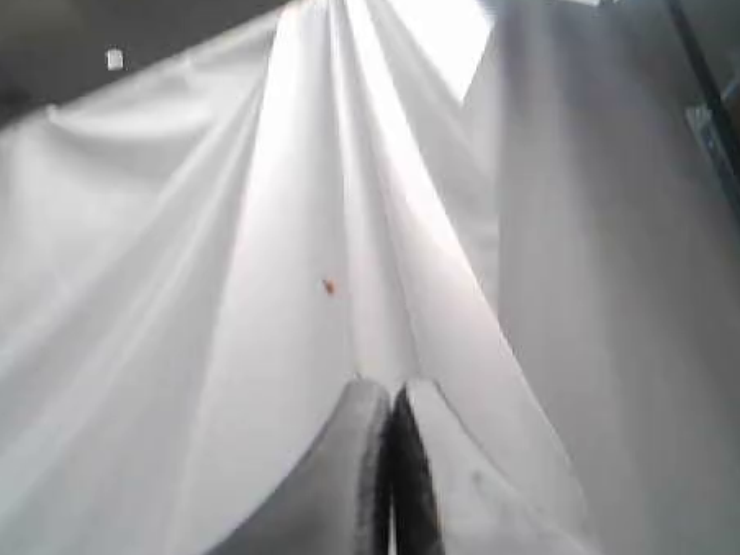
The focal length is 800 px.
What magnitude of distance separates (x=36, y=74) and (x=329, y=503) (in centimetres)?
211.1

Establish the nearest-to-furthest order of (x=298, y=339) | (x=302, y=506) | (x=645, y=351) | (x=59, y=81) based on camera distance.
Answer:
(x=302, y=506) → (x=298, y=339) → (x=645, y=351) → (x=59, y=81)

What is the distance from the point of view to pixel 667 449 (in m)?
0.884

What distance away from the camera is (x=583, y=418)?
34.69 inches

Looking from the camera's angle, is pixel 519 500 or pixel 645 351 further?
pixel 645 351

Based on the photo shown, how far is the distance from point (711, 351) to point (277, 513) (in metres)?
0.949

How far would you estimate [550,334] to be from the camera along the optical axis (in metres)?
0.896

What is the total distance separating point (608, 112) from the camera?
3.236 feet

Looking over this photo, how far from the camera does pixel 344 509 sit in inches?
3.16

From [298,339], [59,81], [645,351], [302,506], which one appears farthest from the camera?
[59,81]

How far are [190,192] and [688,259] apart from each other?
0.597m

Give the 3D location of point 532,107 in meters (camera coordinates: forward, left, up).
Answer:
(0.942, -0.191, 0.200)

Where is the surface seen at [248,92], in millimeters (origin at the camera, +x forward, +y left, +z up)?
(778, 118, 179)

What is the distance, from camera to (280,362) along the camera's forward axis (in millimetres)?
664

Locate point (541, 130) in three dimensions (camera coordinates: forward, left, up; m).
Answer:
(0.938, -0.200, 0.172)

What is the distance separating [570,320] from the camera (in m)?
0.902

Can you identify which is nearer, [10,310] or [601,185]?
[10,310]

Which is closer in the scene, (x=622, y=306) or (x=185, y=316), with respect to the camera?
(x=185, y=316)

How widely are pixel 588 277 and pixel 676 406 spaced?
0.172 m

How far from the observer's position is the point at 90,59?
1.959 meters

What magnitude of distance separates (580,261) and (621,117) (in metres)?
0.207

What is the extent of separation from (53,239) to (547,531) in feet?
2.503

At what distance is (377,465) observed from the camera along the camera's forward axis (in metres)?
0.093
